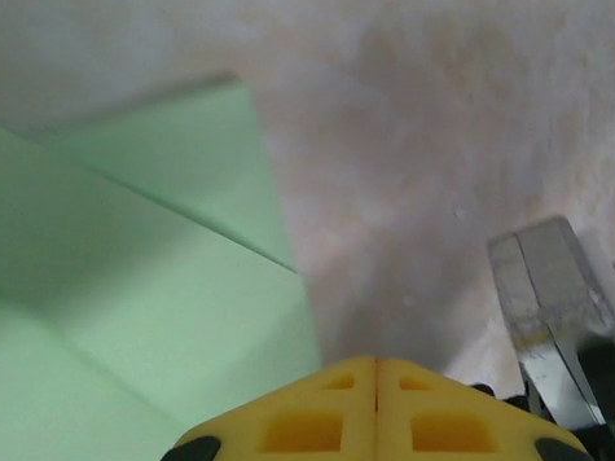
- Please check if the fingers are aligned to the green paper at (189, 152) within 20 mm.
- no
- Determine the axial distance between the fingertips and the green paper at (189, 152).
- approximately 2.0 in
